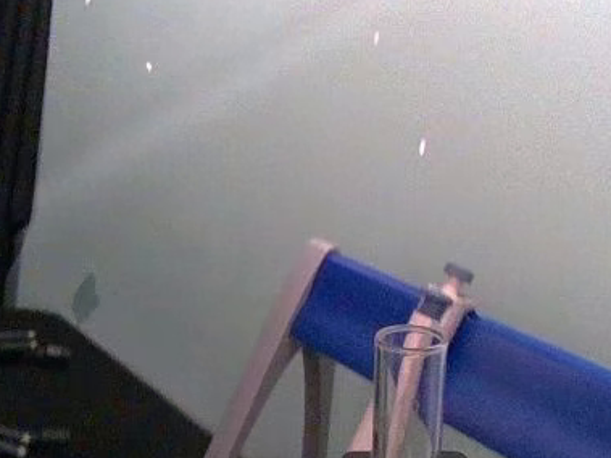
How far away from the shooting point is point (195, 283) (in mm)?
744

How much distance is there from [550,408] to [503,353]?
4.2 cm

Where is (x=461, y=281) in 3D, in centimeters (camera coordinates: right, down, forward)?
(9.3, 3.1, 36.9)

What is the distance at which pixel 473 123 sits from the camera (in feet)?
1.662

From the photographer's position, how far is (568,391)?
0.326 m

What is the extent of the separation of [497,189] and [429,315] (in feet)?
0.560

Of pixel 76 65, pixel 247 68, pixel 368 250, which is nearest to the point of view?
pixel 368 250

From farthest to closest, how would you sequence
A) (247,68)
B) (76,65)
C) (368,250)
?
(76,65), (247,68), (368,250)

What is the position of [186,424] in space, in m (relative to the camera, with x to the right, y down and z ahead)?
(-0.131, 0.219, 0.711)

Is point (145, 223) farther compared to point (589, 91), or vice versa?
point (145, 223)

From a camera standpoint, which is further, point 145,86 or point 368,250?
point 145,86

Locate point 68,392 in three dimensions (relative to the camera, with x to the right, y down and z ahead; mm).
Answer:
(-263, 184, 729)

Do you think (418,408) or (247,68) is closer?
(418,408)

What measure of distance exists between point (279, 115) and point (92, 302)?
0.416m

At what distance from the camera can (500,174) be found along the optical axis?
486mm

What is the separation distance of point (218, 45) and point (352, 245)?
0.983 ft

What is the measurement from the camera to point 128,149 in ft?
2.800

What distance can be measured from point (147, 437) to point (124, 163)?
0.363m

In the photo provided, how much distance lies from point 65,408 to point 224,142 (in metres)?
0.334

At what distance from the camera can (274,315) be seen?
1.533 feet

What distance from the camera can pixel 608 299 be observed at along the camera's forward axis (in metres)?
0.421

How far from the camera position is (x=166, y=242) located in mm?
787

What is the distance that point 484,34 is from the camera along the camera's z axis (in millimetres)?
504
